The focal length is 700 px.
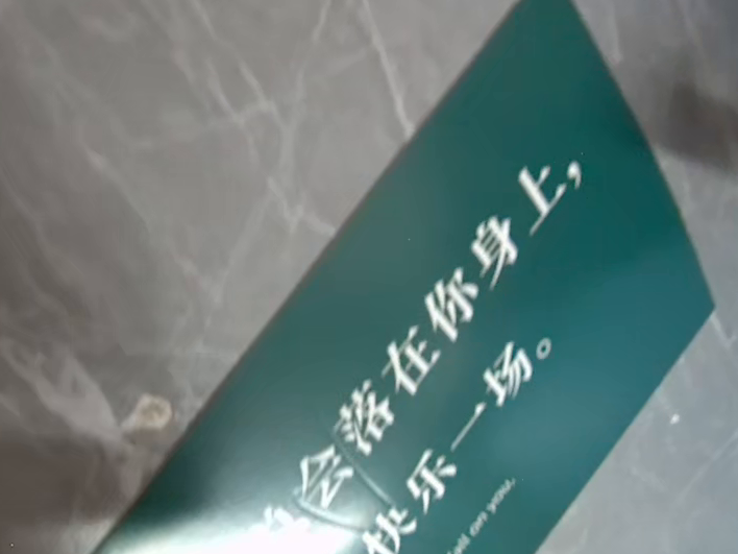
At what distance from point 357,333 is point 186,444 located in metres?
0.035

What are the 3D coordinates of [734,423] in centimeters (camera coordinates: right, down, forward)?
(9.7, 3.8, 19.9)

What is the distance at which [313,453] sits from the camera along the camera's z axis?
0.125m

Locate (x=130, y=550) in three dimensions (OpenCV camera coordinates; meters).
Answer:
(-0.040, 0.043, 0.109)

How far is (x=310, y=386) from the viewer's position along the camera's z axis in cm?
12.2

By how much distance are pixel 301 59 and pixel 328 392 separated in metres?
0.052

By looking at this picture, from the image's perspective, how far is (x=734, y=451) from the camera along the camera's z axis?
20.3 centimetres

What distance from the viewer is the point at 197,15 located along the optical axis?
10.0 centimetres

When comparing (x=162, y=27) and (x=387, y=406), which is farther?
(x=387, y=406)

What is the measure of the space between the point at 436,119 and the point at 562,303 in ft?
0.161

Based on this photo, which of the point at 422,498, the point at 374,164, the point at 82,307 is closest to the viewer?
the point at 82,307

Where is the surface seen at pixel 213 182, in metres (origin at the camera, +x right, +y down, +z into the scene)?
(-0.024, -0.013, 0.106)

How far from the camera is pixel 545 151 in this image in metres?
0.141

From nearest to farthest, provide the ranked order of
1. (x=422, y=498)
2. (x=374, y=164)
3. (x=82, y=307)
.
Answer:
(x=82, y=307) → (x=374, y=164) → (x=422, y=498)

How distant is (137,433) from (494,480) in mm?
81

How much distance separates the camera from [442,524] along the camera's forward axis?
14.7cm

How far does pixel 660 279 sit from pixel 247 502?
105 mm

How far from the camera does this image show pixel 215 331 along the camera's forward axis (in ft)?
0.361

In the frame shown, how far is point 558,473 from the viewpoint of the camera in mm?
164

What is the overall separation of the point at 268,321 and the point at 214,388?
0.014 meters

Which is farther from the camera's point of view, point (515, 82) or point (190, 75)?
point (515, 82)

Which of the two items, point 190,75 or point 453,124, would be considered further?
point 453,124

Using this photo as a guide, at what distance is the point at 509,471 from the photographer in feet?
0.507
